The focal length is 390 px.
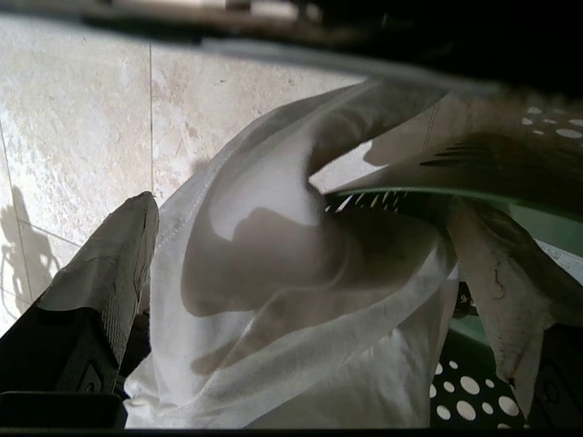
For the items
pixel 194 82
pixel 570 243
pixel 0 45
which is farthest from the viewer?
pixel 0 45

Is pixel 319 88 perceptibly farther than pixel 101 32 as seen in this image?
No

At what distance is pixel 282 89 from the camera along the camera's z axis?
0.41 meters

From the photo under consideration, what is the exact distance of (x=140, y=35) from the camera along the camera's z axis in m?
0.46

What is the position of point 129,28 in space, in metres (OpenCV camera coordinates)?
(-0.192, -0.226, 0.461)

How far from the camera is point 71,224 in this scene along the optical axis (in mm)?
663

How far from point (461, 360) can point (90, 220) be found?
563 mm

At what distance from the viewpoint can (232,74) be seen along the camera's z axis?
0.42 meters

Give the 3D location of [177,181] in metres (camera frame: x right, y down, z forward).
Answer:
(-0.147, -0.048, 0.504)

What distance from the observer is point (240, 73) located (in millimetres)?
420

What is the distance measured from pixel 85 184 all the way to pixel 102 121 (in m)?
0.12

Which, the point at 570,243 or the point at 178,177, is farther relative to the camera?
the point at 178,177

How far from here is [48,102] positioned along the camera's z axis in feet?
1.83

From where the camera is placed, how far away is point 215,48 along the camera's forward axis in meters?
0.42

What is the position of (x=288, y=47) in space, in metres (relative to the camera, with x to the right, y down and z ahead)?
(-0.004, -0.168, 0.390)

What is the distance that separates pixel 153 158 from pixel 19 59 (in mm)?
271

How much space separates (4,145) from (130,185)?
0.921 ft

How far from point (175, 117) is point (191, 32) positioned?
0.321 ft

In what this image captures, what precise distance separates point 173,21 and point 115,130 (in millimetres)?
170

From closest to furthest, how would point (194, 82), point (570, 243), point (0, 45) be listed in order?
point (570, 243), point (194, 82), point (0, 45)

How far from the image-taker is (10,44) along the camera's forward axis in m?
0.56

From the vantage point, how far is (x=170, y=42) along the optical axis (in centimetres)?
44.4

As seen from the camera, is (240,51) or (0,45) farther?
(0,45)
